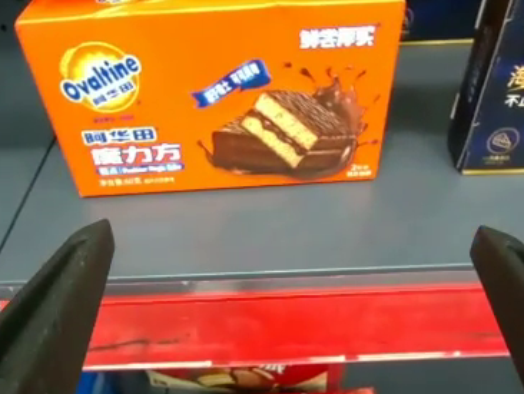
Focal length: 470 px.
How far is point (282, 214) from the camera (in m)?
0.258
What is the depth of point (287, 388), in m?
0.579
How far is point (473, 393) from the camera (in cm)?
59.8
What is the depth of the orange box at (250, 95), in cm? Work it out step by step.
Physical size ≈ 17.0 cm
Edge pixels: (42, 95), (388, 95)
Apparent size = 388 - 42 = 346 px
Depth = focal length · physical size / apparent size = 470 · 17.0 / 346 = 23.1 cm
